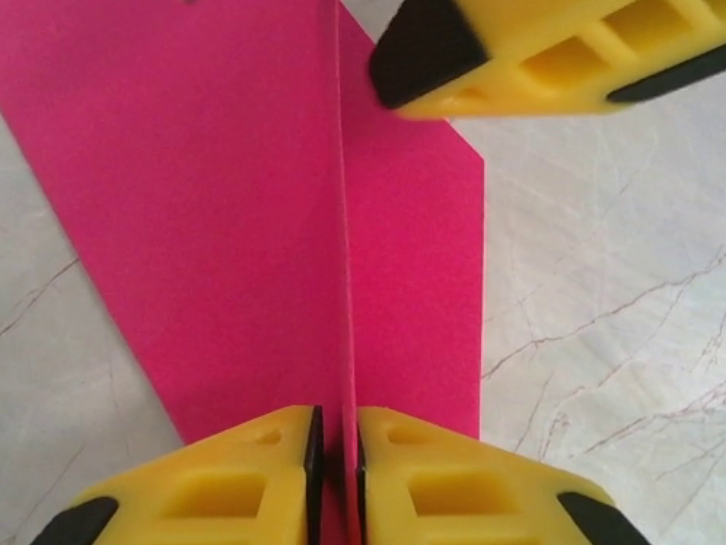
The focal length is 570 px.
How far does the paper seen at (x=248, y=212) sit from the gripper fingertips? Use mm. Roughly is fine. -> Distance is 54 mm.
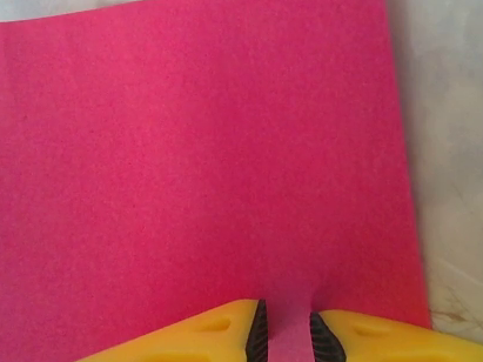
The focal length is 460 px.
How far does the paper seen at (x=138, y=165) sit from the gripper fingertips? Use mm. Roughly is fine. -> Distance is 44 mm.
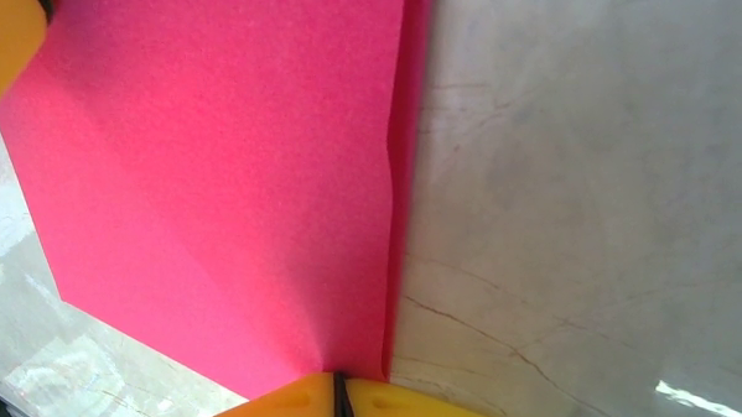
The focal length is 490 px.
How far does the paper seen at (x=195, y=119) sit from the gripper fingertips? Use mm. Roughly is fine. -> Distance is 58 mm.
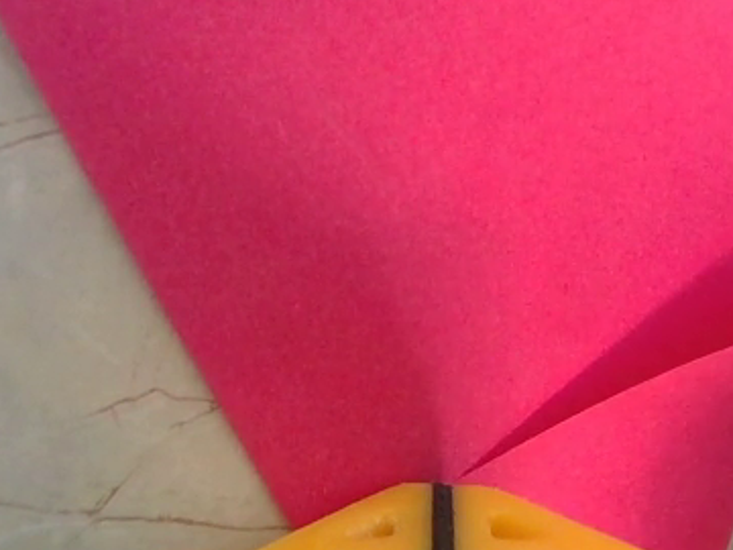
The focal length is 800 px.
How far does the paper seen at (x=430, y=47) sit from the gripper fingertips? Use mm. Roughly is fine. -> Distance is 55 mm.
